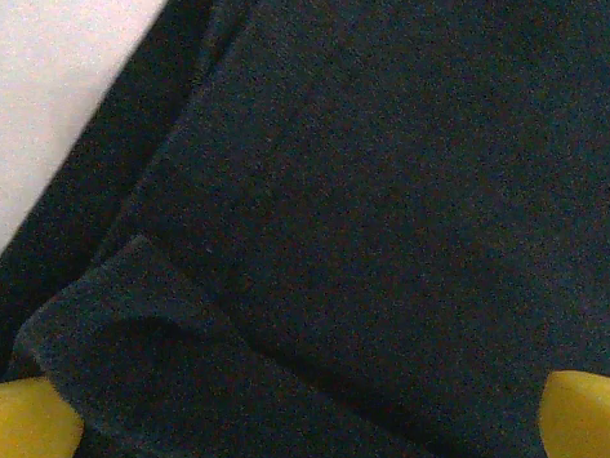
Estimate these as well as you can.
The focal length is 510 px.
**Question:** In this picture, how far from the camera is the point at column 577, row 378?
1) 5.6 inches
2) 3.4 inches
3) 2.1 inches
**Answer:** 2

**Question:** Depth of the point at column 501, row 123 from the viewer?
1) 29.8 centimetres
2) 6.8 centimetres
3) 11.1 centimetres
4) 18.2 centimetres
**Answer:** 3

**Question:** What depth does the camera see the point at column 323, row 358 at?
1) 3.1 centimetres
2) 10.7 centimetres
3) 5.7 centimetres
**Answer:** 2

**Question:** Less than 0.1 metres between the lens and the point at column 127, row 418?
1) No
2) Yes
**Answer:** 2

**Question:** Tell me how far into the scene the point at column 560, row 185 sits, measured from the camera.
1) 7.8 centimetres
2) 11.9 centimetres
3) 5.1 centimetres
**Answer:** 2

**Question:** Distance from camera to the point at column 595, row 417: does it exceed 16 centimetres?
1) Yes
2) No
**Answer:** 2

